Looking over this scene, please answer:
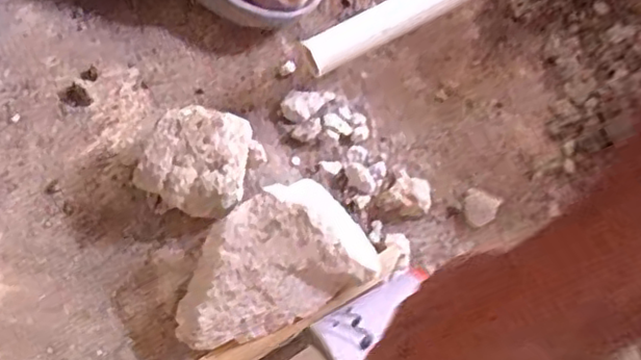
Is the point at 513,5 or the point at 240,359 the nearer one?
the point at 240,359

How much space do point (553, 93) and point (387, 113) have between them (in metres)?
0.12

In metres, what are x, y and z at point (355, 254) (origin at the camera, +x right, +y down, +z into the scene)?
(0.020, 0.048, 0.431)

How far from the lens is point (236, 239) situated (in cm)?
41.5

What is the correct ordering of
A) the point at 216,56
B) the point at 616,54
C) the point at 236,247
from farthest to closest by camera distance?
the point at 616,54
the point at 216,56
the point at 236,247

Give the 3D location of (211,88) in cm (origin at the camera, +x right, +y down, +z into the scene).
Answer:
(-8.4, -6.7, 50.2)

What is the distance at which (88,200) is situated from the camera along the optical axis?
456 mm

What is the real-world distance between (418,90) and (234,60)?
140mm

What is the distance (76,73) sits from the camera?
19.12 inches

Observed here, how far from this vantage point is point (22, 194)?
0.45 m

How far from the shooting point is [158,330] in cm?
43.8

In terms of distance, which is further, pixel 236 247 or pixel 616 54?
pixel 616 54

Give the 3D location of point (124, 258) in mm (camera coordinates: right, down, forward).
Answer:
(-139, 55, 449)

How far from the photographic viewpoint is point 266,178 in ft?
1.59

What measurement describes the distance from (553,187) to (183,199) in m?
0.27

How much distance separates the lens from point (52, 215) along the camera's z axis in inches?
17.59

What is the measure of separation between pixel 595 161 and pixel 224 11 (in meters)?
0.29

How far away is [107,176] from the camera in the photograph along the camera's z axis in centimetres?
46.3

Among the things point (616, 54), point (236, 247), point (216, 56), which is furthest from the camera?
point (616, 54)

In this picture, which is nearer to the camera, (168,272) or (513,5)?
(168,272)

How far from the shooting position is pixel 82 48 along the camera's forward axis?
19.42 inches

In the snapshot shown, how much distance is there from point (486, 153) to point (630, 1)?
15.7 cm

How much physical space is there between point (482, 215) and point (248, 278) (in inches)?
7.00
